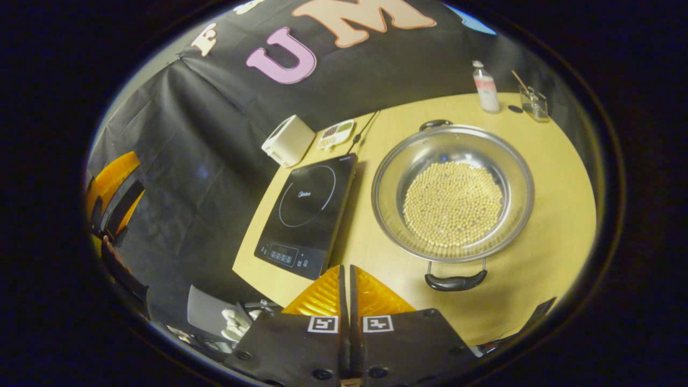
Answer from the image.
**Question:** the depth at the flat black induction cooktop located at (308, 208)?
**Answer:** approximately 396 millimeters

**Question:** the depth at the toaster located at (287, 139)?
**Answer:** approximately 614 millimeters

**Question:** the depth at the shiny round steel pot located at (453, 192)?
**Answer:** approximately 277 millimeters

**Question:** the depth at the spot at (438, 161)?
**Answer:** approximately 319 millimeters

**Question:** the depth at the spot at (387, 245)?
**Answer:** approximately 302 millimeters

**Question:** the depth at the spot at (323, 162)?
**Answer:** approximately 476 millimeters

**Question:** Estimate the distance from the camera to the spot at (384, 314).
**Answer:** approximately 74 millimeters

